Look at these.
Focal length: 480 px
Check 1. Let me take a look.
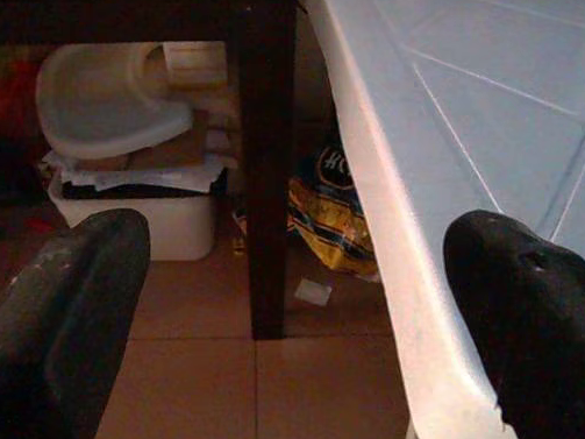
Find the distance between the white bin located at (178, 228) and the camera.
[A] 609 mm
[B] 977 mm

B

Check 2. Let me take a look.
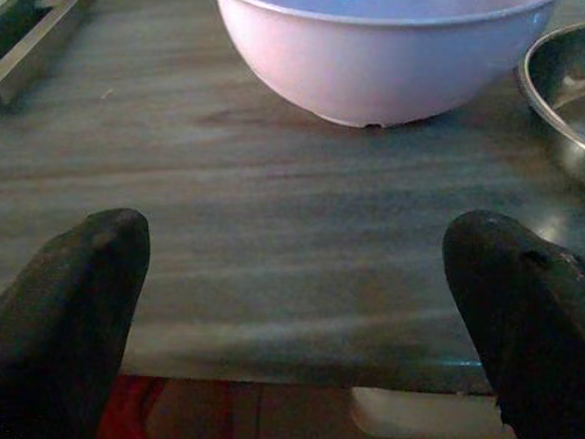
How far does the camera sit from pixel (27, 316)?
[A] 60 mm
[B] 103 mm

A

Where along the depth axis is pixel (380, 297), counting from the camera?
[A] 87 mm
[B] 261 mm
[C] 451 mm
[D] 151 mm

D

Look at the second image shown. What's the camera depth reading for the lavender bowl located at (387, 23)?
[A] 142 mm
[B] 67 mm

A

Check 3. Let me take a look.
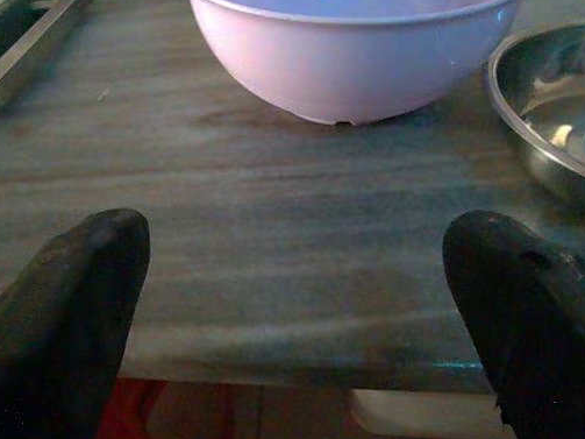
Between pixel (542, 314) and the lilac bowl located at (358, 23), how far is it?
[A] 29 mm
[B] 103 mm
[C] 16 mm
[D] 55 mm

B

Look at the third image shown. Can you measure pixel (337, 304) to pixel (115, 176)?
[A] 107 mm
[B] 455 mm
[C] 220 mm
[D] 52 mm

A

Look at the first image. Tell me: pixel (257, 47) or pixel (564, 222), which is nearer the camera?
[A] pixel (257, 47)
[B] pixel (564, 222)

B

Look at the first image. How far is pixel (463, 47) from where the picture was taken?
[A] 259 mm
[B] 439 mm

A

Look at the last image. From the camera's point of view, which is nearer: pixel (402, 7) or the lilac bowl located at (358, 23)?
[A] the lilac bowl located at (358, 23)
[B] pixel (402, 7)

A

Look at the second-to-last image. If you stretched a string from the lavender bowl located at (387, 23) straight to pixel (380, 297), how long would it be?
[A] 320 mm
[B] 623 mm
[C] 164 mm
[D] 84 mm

D

